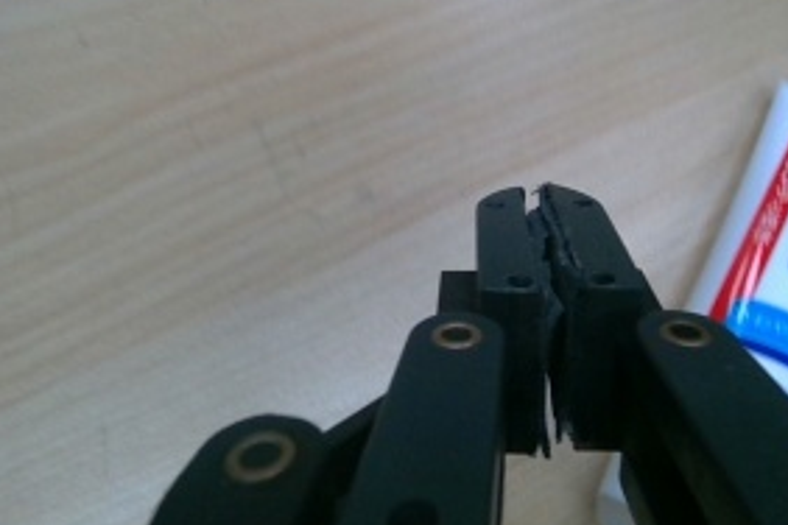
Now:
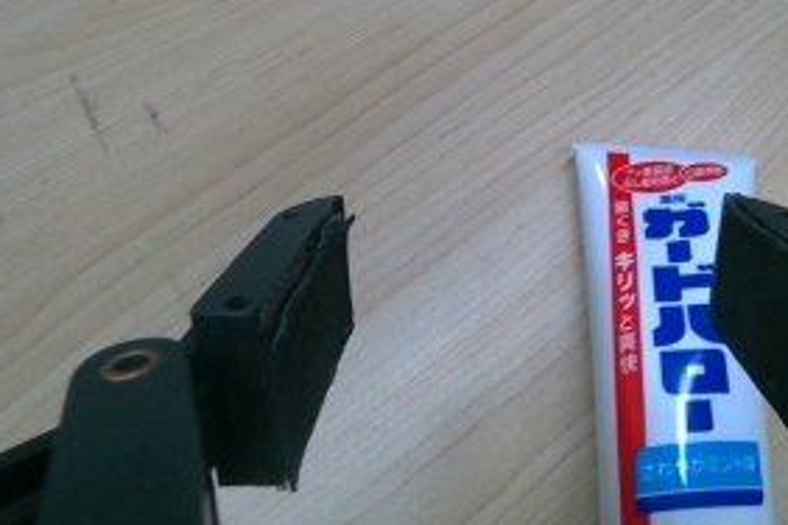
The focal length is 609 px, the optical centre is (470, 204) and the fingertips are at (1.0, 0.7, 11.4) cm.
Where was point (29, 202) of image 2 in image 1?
[116, 31]
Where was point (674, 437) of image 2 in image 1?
[784, 303]
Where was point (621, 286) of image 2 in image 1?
[782, 183]
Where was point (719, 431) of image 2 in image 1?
out of view
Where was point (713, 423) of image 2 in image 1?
out of view
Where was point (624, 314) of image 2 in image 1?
[775, 202]
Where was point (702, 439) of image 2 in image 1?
out of view
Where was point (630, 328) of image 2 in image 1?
[776, 215]
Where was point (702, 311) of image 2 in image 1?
out of view
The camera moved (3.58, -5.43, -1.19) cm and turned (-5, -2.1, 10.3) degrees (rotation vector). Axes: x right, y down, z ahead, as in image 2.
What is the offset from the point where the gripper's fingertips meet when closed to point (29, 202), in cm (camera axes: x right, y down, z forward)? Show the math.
Same point in image 1: (116, 31)
Lens distortion: small
Without the rotation = (116, 31) rotated by (5, 2.1, -10.3) degrees = (107, 42)
Parallax in y = 42 − 202 = -160 px
Pixels from centre = 42 − 204 = -162 px
Depth = (focal length × move down − pixels from centre × move ahead) ÷ parallax = (609 × (-5.43) − (-162) × (-1.19)) ÷ (-160) = (-3306.87 − 192.78) ÷ (-160) = -3499.65 ÷ (-160) = 21.9 cm
Right of the camera = (x − centre x) × depth ÷ focal length = (29 − 470) × 21.9 ÷ 609 = -15.9 cm
Down from the camera = (y − centre y) × depth ÷ focal length = (202 − 204) × 21.9 ÷ 609 = -0.1 cm
Offset = (right, down, depth) − fingertips = (-15.9, -0.1, 21.9) − (1.0, 0.7, 11.4) = (-16.9, -0.8, 10.5) cm
Is that point where the fingertips would close? no
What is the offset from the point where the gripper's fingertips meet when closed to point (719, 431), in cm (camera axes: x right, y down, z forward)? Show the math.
Same point in image 1: out of view, so can't triangulate
Estimated depth ≈ 14.8 cm
Right of the camera = (x − centre x) × depth ÷ focal length = (719 − 470) × 14.8 ÷ 609 = 6.1 cm
Down from the camera = (y − centre y) × depth ÷ focal length = (431 − 204) × 14.8 ÷ 609 = 5.5 cm
Offset = (right, down, depth) − fingertips = (6.1, 5.5, 14.8) − (1.0, 0.7, 11.4) = (5.1, 4.8, 3.4) cm
Is that point where the fingertips would close? no
